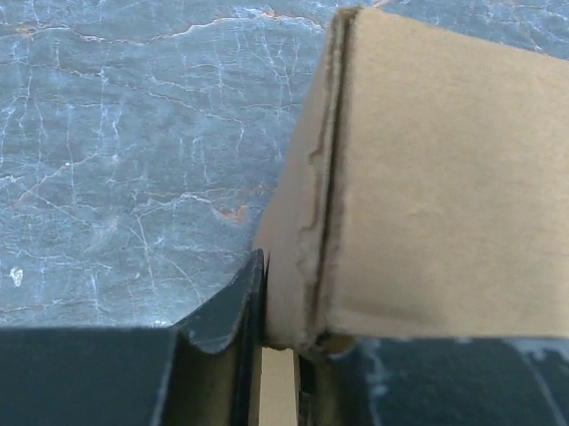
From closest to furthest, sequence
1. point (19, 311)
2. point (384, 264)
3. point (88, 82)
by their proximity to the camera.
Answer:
point (384, 264), point (19, 311), point (88, 82)

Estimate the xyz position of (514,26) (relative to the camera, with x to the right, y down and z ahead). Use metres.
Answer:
(0.185, -0.150, 0.312)

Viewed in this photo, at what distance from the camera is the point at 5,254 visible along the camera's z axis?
219mm

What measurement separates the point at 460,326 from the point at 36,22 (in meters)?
0.302

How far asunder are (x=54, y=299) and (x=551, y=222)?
23.3 cm

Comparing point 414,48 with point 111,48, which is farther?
point 111,48

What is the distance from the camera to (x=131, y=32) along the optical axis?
0.855 ft

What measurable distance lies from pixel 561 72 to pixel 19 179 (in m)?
0.261

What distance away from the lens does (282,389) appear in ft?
0.712

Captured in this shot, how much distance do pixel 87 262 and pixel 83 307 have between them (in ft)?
0.083

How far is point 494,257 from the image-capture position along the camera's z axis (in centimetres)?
7.8

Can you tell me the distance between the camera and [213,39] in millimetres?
268

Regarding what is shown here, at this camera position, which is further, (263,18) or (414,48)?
(263,18)

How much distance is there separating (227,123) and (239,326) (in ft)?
0.648

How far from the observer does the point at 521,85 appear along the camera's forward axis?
0.295ft

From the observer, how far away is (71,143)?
238 mm

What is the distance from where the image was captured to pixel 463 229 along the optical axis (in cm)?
7.8

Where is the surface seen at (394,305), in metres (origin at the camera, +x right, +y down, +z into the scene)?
(0.020, 0.017, 0.071)

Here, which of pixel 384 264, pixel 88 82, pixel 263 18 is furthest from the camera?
pixel 263 18

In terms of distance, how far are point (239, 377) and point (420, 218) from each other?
4.4 cm

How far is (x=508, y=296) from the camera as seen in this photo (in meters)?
0.076

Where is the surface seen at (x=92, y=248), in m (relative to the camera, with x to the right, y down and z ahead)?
(-0.111, 0.020, 0.226)

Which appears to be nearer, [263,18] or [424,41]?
[424,41]
